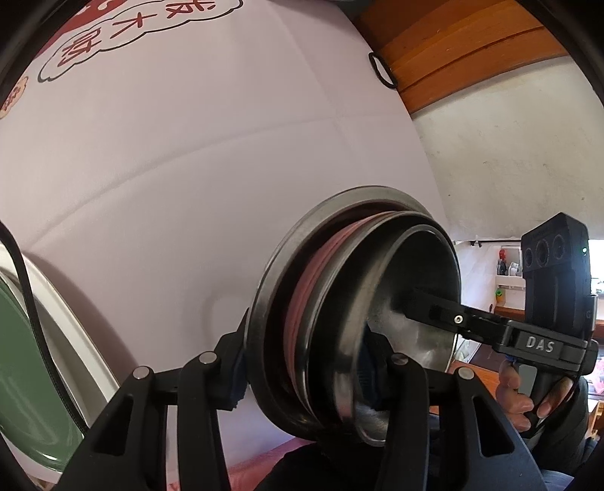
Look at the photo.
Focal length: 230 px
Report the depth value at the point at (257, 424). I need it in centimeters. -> Around 16.5cm.
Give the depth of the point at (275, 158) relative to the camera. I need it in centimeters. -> Around 16.7cm.
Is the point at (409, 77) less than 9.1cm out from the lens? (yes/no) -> No.
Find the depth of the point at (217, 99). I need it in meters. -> Around 0.145m.
